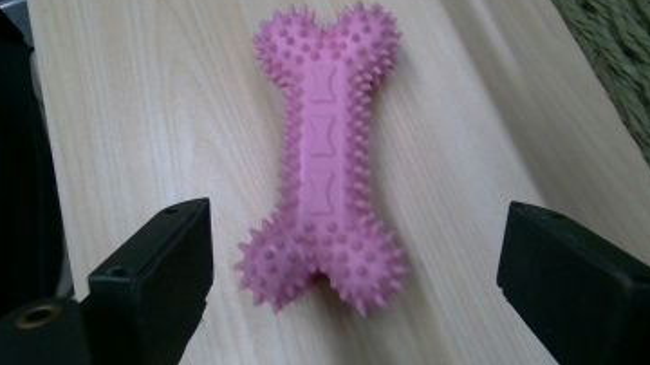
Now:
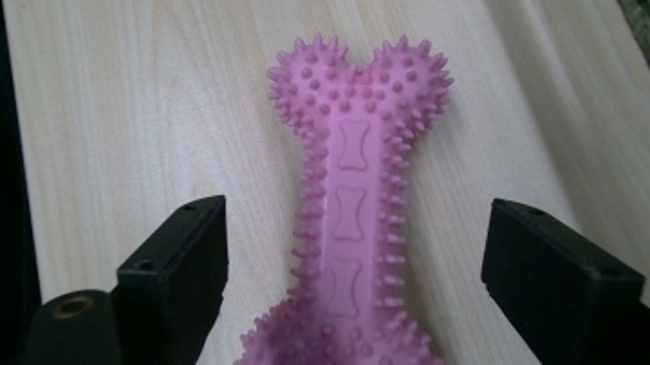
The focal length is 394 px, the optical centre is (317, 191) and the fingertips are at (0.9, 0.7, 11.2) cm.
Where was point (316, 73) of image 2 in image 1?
[291, 31]
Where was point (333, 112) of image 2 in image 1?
[305, 61]
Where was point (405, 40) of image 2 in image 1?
[361, 4]
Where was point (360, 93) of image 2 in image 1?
[326, 45]
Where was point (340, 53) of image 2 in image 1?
[309, 16]
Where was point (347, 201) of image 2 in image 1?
[320, 126]
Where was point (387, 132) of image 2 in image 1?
[350, 73]
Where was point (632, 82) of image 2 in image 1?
[553, 35]
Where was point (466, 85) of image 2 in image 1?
[417, 45]
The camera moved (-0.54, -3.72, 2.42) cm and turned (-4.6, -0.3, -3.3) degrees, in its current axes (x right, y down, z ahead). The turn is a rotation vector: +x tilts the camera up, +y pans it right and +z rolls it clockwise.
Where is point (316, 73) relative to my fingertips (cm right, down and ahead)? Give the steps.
Same point in image 1: (291, 31)
Lens distortion: small
Corrected for the turn = (291, 31) rotated by (4.6, 0.3, 3.3) degrees = (303, -8)
Shift in y = -8 − 73 = -81 px
Pixels from centre = -8 − 191 = -199 px
Depth = (focal length × move down − pixels from centre × move ahead) ÷ shift = (394 × (-3.72) − (-199) × 2.42) ÷ (-81) = (-1465.68 − (-481.58)) ÷ (-81) = -984.1 ÷ (-81) = 12.1 cm
Right of the camera = (x − centre x) × depth ÷ focal length = (316 − 317) × 12.1 ÷ 394 = 0.0 cm
Down from the camera = (y − centre y) × depth ÷ focal length = (73 − 191) × 12.1 ÷ 394 = -3.6 cm
Offset = (right, down, depth) − fingertips = (0.0, -3.6, 12.1) − (0.9, 0.7, 11.2) = (-0.9, -4.3, 0.9) cm
If I closed now, would that point be between the fingertips? no
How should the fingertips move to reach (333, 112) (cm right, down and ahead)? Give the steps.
Same point in image 1: (305, 61)
Lens distortion: small
Corrected for the turn = (305, 61) rotated by (4.6, 0.3, 3.3) degrees = (315, 24)
Shift in y = 24 − 112 = -88 px
Pixels from centre = 24 − 191 = -167 px
Depth = (focal length × move down − pixels from centre × move ahead) ÷ shift = (394 × (-3.72) − (-167) × 2.42) ÷ (-88) = (-1465.68 − (-404.14)) ÷ (-88) = -1061.54 ÷ (-88) = 12.1 cm
Right of the camera = (x − centre x) × depth ÷ focal length = (333 − 317) × 12.1 ÷ 394 = 0.5 cm
Down from the camera = (y − centre y) × depth ÷ focal length = (112 − 191) × 12.1 ÷ 394 = -2.4 cm
Offset = (right, down, depth) − fingertips = (0.5, -2.4, 12.1) − (0.9, 0.7, 11.2) = (-0.4, -3.1, 0.9) cm
If I closed now, would that point be between the fingertips? no
